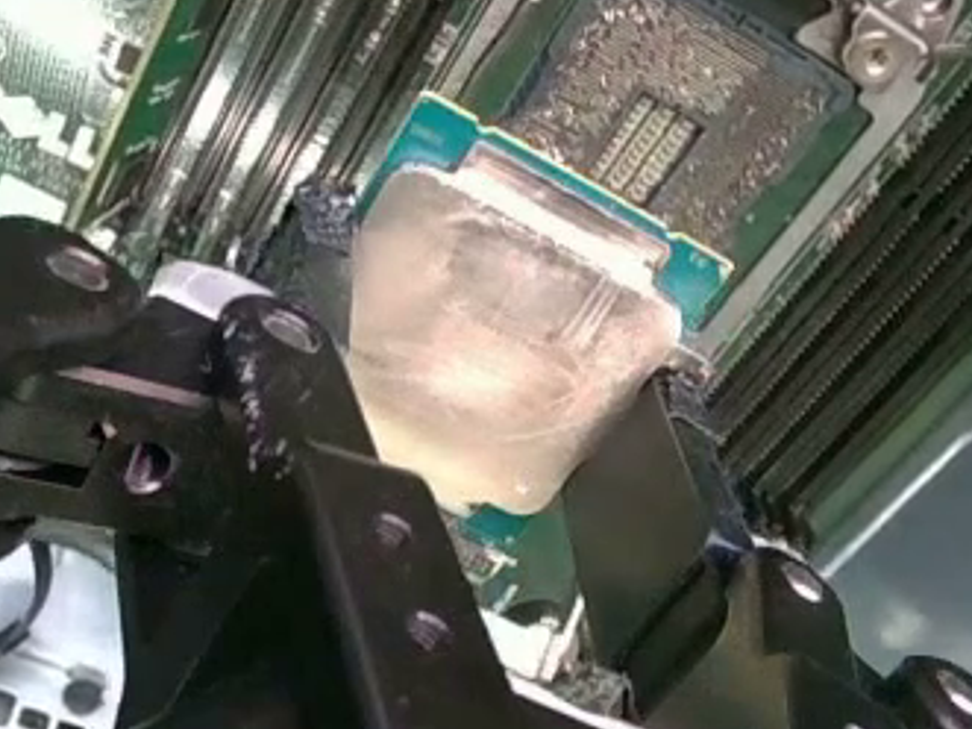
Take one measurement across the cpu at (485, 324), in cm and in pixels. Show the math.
Physical span ≈ 4.0 cm
Edge pixels: (350, 245), (619, 403)
Apparent span = √((619 − 350)² + (403 − 245)²) = 312 px
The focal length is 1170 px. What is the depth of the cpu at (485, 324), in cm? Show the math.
Depth = focal length × physical span / apparent span = 1170 × 4.0 / 312 = 15.0 cm
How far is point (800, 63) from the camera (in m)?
0.200
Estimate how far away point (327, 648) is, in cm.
7.6
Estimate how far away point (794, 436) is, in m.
0.246
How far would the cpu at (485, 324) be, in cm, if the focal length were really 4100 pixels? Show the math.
Depth = focal length × physical span / apparent span = 4100 × 4.0 / 312 = 52.6 cm
